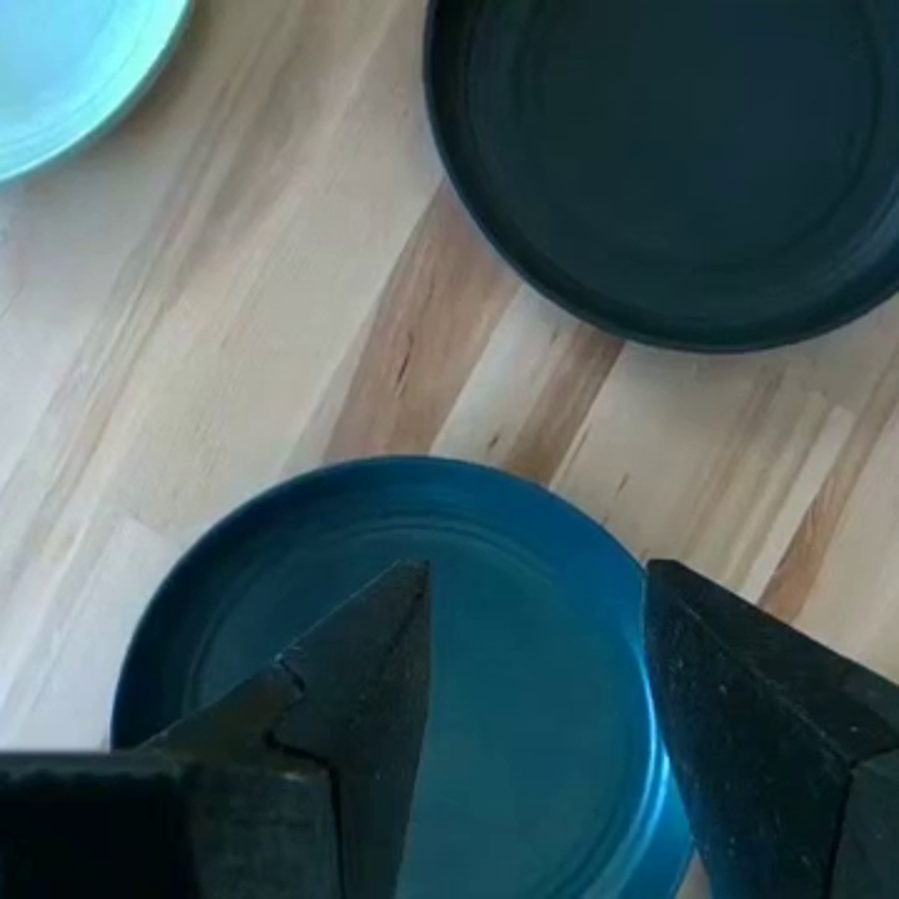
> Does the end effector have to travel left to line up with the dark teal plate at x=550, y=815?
nope
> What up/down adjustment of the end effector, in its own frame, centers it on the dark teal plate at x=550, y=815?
In the gripper's frame, the vertical correction needed to align with the dark teal plate at x=550, y=815 is 16 cm down.
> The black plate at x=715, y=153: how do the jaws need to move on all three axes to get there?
About 8 cm to the right, 6 cm up and 22 cm forward.
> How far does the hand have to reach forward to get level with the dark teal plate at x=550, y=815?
Looks like 13 cm.
